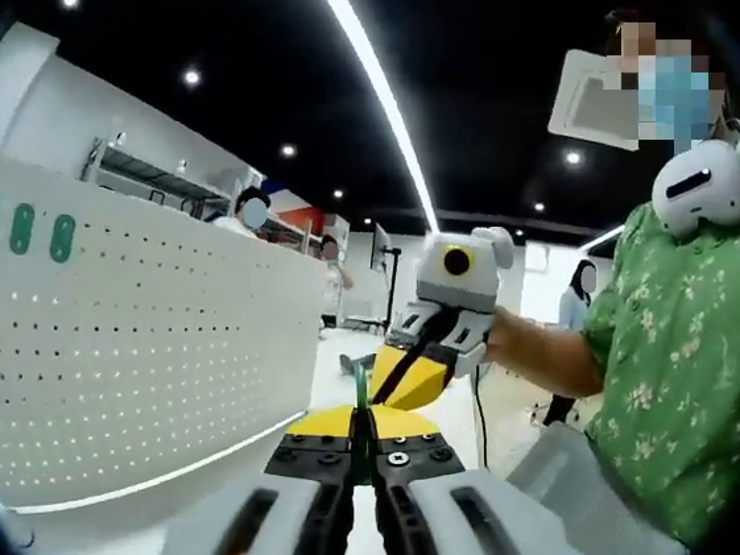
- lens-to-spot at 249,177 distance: 272.5 centimetres
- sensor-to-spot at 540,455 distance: 29.0 centimetres
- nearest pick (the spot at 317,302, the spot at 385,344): the spot at 385,344
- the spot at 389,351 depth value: 18.7 centimetres
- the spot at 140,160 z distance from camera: 145.2 centimetres
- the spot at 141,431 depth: 21.6 centimetres
